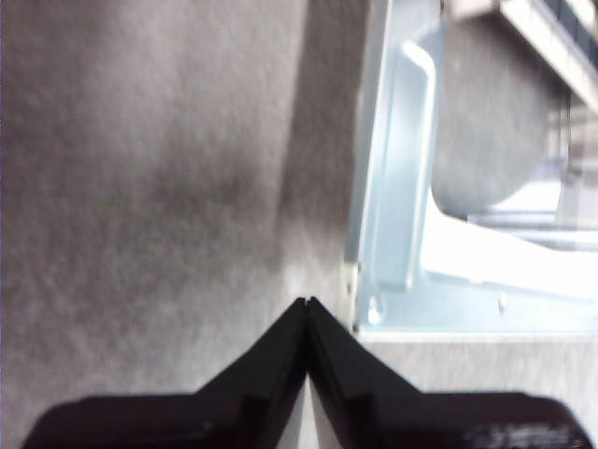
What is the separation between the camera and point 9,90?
10.3cm

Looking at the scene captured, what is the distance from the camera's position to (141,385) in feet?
0.410

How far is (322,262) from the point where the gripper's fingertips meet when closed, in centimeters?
5.0

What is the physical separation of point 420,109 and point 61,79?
102 mm

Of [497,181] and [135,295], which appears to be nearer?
[135,295]

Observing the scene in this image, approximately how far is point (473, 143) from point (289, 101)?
132 millimetres

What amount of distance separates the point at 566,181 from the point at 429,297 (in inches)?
10.21

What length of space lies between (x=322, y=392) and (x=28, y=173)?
3.51 inches

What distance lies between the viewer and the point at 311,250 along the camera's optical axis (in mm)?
166

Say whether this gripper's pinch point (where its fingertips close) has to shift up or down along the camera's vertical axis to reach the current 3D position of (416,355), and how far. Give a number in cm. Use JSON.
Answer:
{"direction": "down", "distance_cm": 3.6}

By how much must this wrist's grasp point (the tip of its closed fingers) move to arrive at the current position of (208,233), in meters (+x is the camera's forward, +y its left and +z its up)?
(0.015, 0.033, 0.027)

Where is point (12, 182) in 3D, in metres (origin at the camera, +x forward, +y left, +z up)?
(0.104, 0.072, 0.010)

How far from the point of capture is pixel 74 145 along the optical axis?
11.3 centimetres

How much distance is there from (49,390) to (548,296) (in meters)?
0.203

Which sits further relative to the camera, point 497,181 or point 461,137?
point 497,181

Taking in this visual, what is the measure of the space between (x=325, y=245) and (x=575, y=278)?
14.9 cm

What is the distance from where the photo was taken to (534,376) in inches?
11.98

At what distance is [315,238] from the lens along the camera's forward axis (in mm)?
167

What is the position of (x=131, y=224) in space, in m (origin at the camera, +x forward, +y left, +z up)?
(0.122, 0.050, 0.000)

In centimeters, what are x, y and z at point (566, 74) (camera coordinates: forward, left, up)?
(22.1, -13.5, 7.8)

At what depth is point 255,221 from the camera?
14.9cm

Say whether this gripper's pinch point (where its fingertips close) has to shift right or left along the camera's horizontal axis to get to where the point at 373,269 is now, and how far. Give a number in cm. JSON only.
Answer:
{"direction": "right", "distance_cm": 1.8}

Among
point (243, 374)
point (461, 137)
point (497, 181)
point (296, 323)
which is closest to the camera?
point (243, 374)

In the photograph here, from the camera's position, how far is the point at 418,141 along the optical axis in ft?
0.433

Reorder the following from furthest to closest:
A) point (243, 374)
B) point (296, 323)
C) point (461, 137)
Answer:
1. point (461, 137)
2. point (296, 323)
3. point (243, 374)

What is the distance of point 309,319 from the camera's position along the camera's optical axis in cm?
11.4

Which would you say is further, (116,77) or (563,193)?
(563,193)
